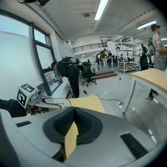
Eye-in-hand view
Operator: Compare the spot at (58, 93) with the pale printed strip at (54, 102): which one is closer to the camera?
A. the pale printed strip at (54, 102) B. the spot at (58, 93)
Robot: A.
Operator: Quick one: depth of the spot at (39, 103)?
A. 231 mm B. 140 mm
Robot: B.
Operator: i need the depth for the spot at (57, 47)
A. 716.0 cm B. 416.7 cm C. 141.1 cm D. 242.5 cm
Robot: C.
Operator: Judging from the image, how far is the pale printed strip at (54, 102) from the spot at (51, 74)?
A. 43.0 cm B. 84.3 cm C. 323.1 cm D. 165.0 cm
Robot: D.
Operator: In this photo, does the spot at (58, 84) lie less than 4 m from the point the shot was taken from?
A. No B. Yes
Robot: B.
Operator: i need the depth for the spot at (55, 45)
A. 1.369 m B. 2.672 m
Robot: A.
